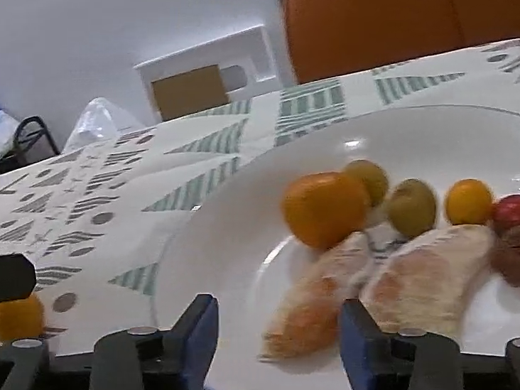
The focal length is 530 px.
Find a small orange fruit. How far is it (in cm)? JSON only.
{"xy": [325, 207], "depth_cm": 25.4}
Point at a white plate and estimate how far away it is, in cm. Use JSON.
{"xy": [234, 252], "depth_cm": 27.1}
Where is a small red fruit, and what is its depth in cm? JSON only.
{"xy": [515, 210], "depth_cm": 21.6}
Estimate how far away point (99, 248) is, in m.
0.347
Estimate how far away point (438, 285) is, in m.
0.205
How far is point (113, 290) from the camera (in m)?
0.300
